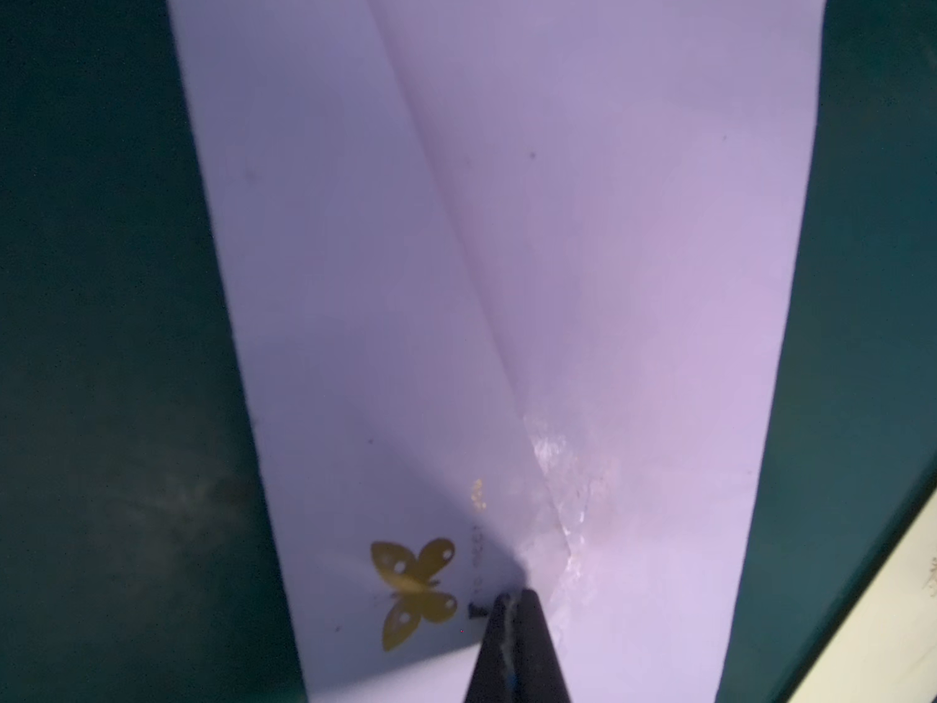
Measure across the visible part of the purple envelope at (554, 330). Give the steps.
Physical span ≈ 11.4 cm
Edges: (233, 330), (784, 330)
Apparent span = 784 - 233 = 551 px
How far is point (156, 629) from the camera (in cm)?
7.2
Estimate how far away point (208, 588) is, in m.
0.073
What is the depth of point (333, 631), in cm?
8.0
